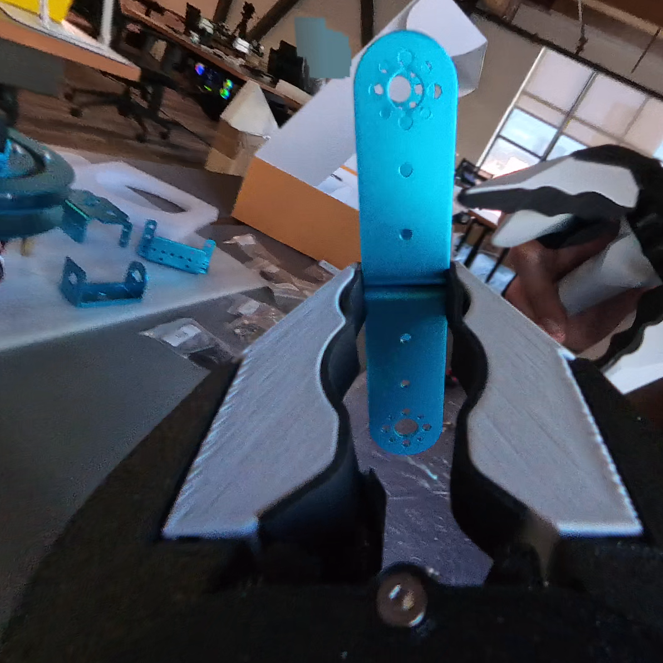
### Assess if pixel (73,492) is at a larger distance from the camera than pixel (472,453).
Yes

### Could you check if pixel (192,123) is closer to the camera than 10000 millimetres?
Yes

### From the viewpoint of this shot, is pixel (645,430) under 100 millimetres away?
Yes

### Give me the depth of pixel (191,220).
That's 492 millimetres.

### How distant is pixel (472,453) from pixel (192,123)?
About 5156 millimetres, straight-line.

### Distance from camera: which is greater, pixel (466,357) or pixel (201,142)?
Pixel (201,142), by depth.

